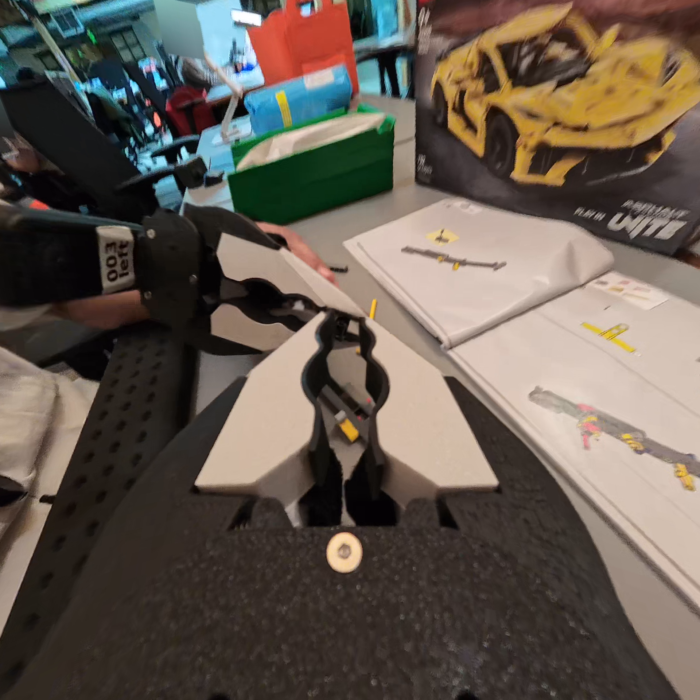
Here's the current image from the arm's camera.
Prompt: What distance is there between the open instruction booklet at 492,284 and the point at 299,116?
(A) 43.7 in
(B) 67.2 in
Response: A

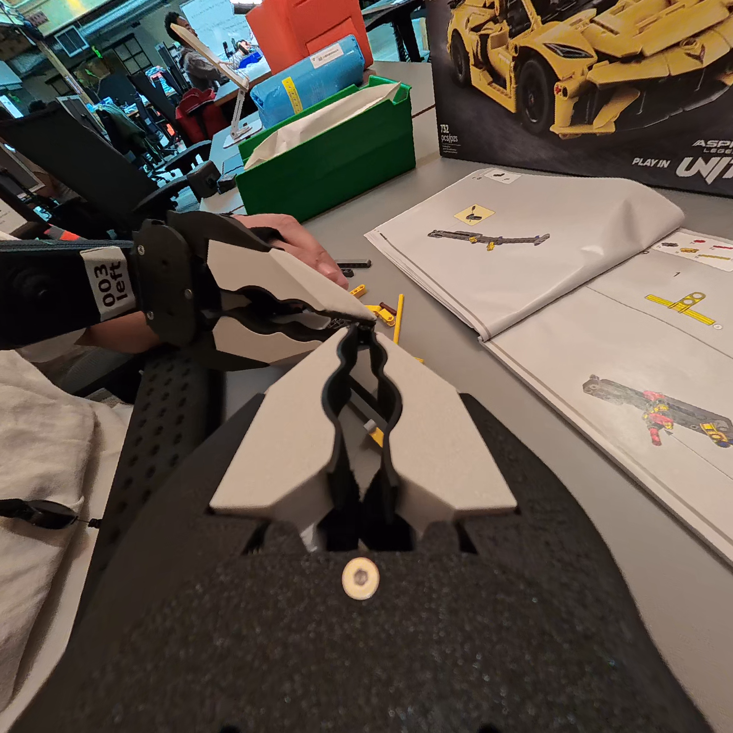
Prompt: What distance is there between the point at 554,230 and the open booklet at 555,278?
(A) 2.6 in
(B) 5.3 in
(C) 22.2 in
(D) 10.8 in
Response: A

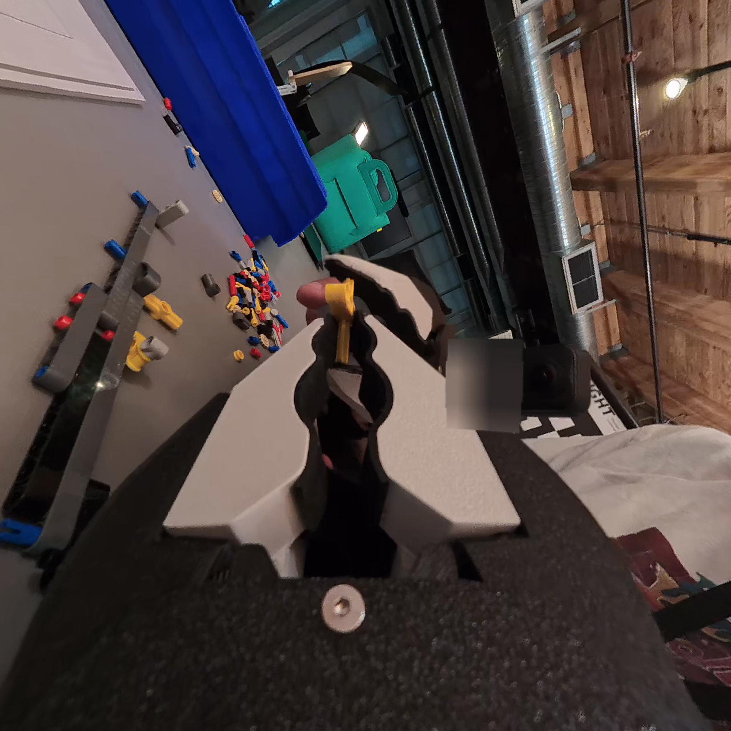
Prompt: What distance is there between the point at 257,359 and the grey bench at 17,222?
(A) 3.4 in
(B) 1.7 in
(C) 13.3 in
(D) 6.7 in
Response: D

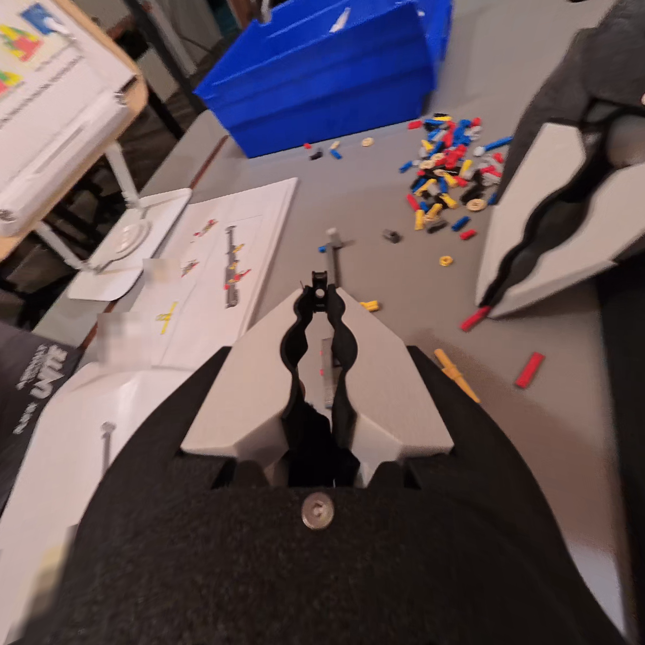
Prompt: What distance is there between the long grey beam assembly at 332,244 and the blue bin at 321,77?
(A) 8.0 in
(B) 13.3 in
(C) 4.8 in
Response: A

